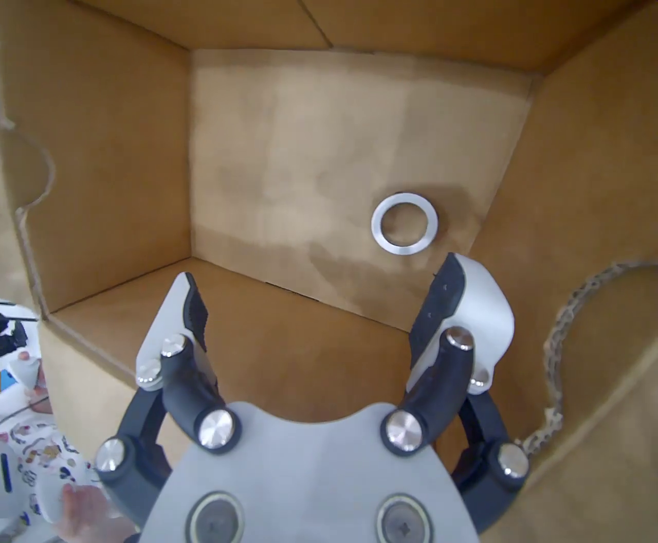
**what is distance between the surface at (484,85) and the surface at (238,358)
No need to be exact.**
about 27 cm

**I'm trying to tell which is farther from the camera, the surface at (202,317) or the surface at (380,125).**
the surface at (380,125)

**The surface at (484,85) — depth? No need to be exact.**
about 16 cm

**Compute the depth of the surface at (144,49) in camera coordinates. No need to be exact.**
about 19 cm

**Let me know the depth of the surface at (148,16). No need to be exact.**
about 16 cm

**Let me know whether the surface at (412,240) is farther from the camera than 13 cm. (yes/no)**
yes

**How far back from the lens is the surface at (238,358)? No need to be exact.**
about 19 cm

